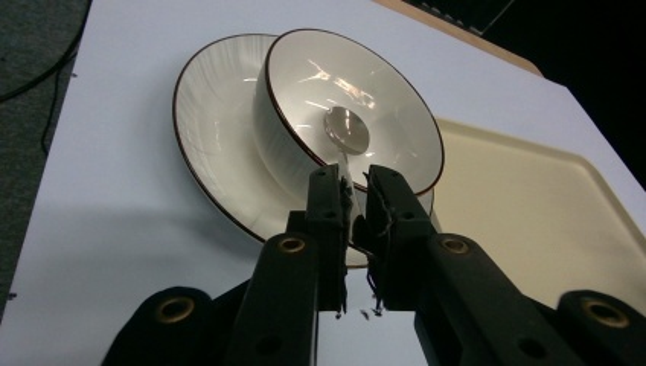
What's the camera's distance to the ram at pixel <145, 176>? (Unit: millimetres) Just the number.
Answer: not found
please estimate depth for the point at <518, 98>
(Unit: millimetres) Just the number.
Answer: 520
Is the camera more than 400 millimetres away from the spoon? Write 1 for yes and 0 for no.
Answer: 0
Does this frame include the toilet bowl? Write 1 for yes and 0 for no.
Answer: 0
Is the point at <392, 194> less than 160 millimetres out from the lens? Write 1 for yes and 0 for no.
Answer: 1
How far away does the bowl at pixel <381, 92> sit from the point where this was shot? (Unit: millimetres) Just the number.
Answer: 219
